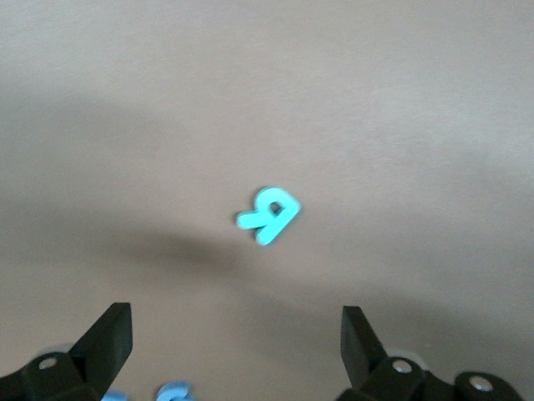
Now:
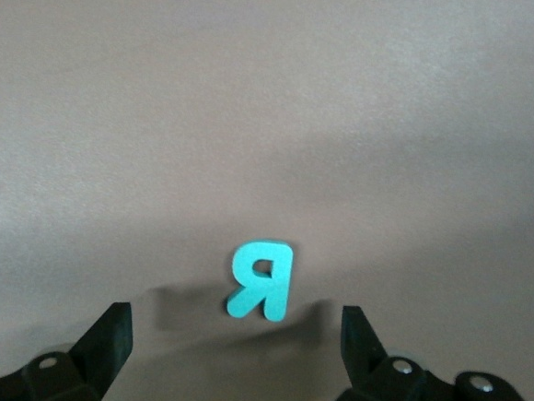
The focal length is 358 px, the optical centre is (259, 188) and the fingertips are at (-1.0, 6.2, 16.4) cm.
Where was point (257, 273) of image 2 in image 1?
[268, 209]
